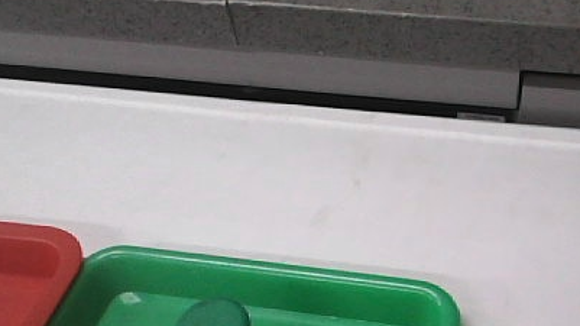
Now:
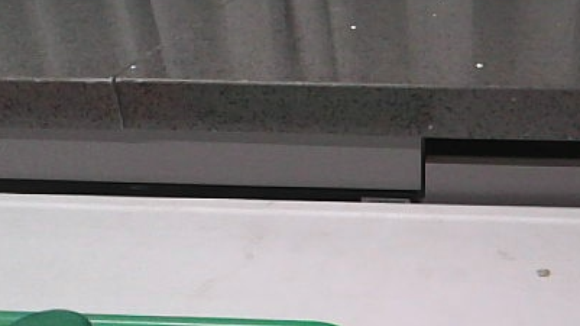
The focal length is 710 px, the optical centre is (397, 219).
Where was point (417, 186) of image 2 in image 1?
[512, 105]
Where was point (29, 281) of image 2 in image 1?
[170, 199]
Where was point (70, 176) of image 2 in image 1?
[187, 77]
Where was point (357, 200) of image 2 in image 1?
[454, 116]
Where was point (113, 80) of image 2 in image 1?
[226, 2]
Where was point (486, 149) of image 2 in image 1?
out of view
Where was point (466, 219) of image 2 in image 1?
[558, 147]
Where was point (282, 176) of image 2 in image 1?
[383, 88]
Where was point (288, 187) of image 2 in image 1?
[388, 98]
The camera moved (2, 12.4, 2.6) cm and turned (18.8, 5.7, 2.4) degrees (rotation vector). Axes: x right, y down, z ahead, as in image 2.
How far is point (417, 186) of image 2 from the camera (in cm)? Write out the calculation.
Same point in image 1: (512, 105)
Lens distortion: small
Without the rotation = (512, 105) rotated by (-18.8, -5.7, -2.4) degrees = (440, 337)
Disparity in y = 337 - 186 = 151 px
Pixels from centre = 337 - 219 = 118 px
Depth = (focal length * move down - pixels from centre * move ahead) / disparity = (710 * 12.4 - 118 * 2.6) / 151 = (8804 - 306.8) / 151 = 8497.2 / 151 = 56.3 cm
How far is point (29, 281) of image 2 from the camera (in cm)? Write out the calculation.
Same point in image 1: (170, 199)
Lens distortion: small
Without the rotation = (170, 199) rotated by (-18.8, -5.7, -2.4) degrees = (80, 455)
Disparity in y = 455 - 281 = 174 px
Pixels from centre = 455 - 219 = 236 px
Depth = (focal length * move down - pixels from centre * move ahead) / disparity = (710 * 12.4 - 236 * 2.6) / 174 = (8804 - 613.6) / 174 = 8190.4 / 174 = 47.1 cm
